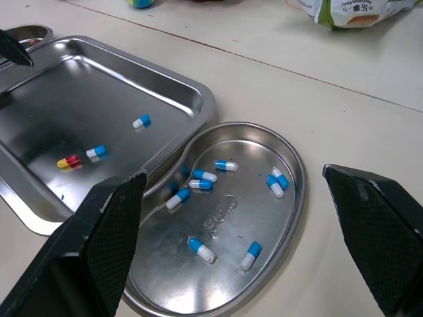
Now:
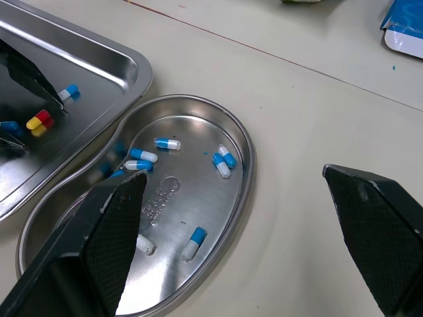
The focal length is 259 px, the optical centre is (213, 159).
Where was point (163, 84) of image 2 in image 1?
[223, 112]
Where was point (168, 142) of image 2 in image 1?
[226, 164]
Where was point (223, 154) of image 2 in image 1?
[276, 175]
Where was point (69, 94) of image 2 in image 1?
[142, 123]
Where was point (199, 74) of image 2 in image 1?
[253, 102]
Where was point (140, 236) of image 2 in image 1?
[203, 246]
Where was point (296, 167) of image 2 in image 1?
hidden
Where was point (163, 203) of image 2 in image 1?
[222, 219]
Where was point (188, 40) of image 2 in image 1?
[242, 71]
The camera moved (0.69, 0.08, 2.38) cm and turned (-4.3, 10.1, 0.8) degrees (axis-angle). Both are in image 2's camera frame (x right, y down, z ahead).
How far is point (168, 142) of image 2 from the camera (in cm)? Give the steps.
Match in image 1: (226, 164)
Lens distortion: small
With the camera's turn undone = (226, 164) rotated by (4.3, -10.1, -0.8) degrees = (180, 145)
Parallax in x = 180 - 168 = 12 px
Pixels from centre = 180 - 213 = -33 px
Depth = (focal length * move right - pixels from centre * move ahead) / parallax = (259 * 0.69 - (-33) * 2.38) / 12 = (178.71 - (-78.54)) / 12 = 257.25 / 12 = 21.4 cm
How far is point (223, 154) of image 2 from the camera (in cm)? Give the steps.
Match in image 1: (276, 175)
Lens distortion: small
With the camera's turn undone = (276, 175) rotated by (4.3, -10.1, -0.8) degrees = (229, 155)
Parallax in x = 229 - 223 = 6 px, too small to triangulate
Estimated depth: about 20.1 cm
